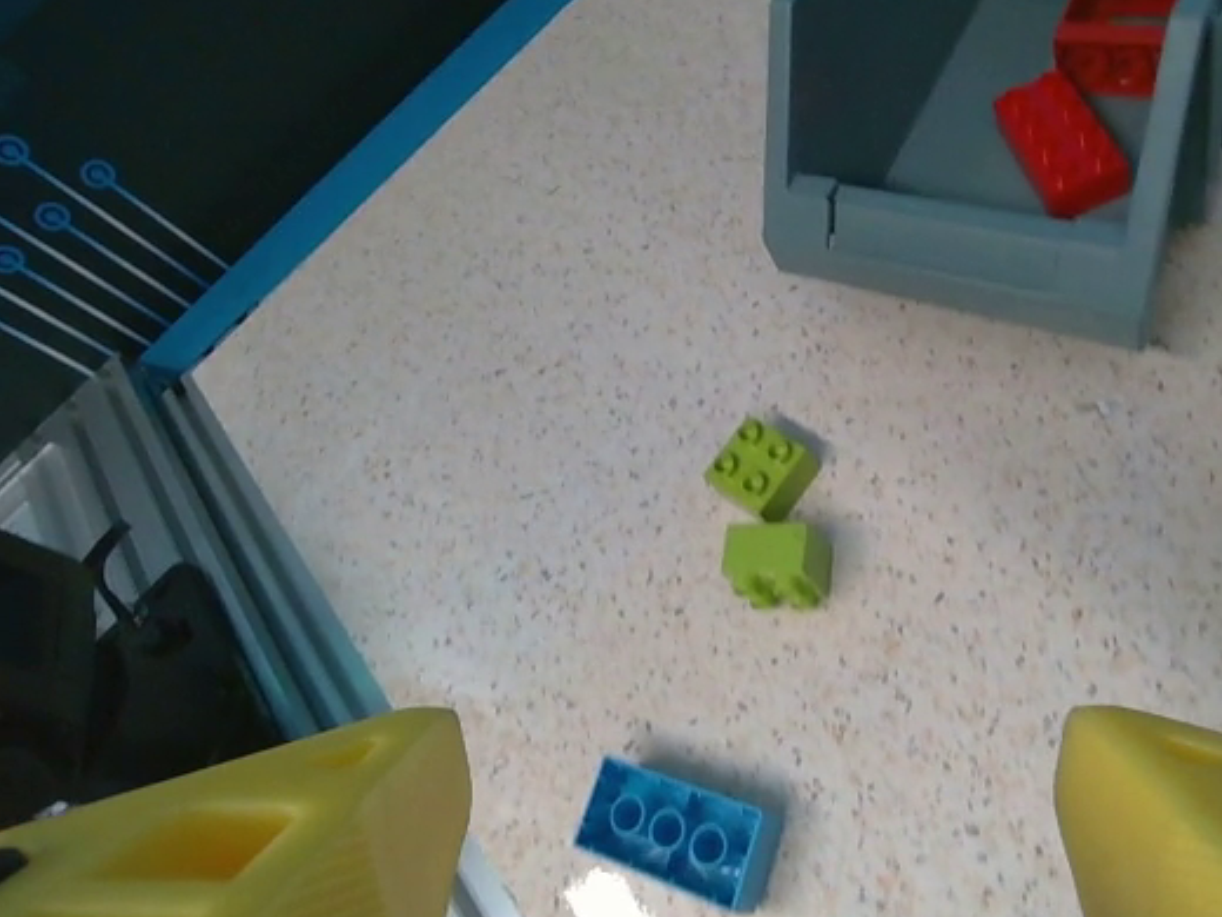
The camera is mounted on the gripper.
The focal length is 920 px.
Prompt: Longest side of the blue lego located at x=673, y=831 — how long?
Response: 6.6 cm

